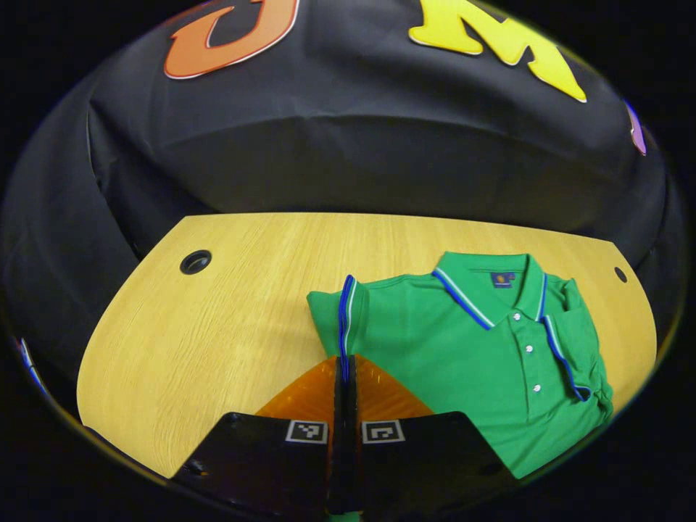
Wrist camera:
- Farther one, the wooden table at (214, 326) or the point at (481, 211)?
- The point at (481, 211) is further away.
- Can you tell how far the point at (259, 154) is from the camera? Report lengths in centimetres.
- That's 30.7 cm.
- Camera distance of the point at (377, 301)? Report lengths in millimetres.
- 237 mm from the camera.
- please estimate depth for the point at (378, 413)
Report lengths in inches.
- Its depth is about 2.9 in.
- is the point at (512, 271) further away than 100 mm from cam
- yes
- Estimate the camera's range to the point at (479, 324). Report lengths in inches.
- That's 8.1 in.
